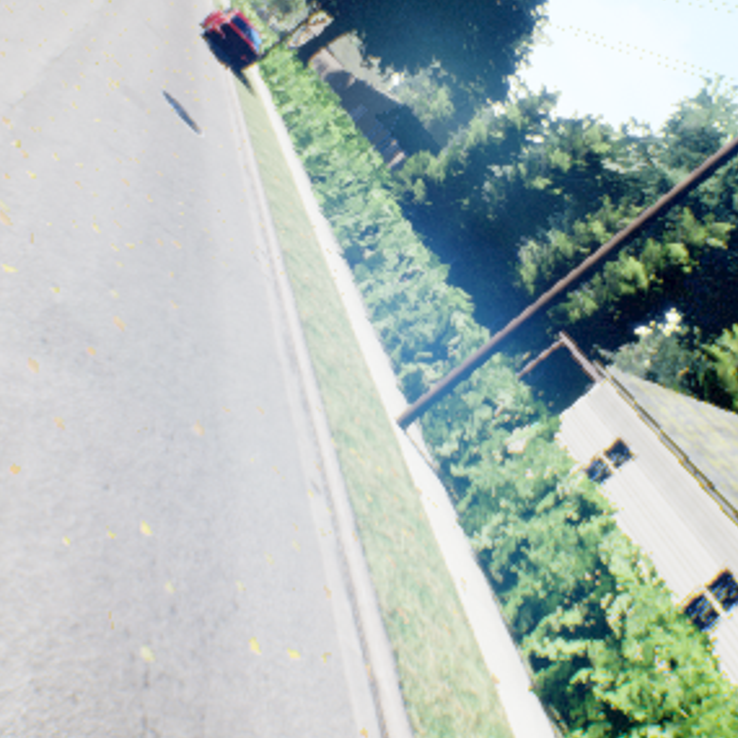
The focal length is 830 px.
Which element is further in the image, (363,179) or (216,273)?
(363,179)

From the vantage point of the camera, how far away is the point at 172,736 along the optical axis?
4449 millimetres

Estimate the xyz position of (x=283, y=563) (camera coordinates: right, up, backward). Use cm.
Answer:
(-60, -136, -668)

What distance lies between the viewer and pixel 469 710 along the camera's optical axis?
7.62 metres

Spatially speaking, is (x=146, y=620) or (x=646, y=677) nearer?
(x=146, y=620)

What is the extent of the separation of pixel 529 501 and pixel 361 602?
4627mm

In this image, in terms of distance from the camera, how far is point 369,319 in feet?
54.8

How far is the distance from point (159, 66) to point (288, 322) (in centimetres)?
831

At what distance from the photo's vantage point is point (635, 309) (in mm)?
52883

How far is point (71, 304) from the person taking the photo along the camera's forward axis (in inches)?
251

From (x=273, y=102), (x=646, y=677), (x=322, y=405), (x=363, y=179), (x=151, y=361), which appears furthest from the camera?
(x=273, y=102)

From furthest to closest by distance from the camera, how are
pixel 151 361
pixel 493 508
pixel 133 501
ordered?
pixel 493 508, pixel 151 361, pixel 133 501

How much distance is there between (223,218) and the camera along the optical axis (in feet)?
41.0

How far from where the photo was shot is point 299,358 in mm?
10681

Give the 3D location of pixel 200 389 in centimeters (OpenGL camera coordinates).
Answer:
(-142, -11, -746)

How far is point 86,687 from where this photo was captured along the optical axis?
4157mm

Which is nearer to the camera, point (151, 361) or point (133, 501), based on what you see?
point (133, 501)

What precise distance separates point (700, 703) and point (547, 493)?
3239mm

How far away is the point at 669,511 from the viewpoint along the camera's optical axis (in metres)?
21.1

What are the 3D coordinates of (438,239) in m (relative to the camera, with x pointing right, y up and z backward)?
(4.10, 7.61, -46.94)

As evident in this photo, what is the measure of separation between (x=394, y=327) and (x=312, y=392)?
20.3ft

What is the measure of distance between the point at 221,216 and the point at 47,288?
6470mm

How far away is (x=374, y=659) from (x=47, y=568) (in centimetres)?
314
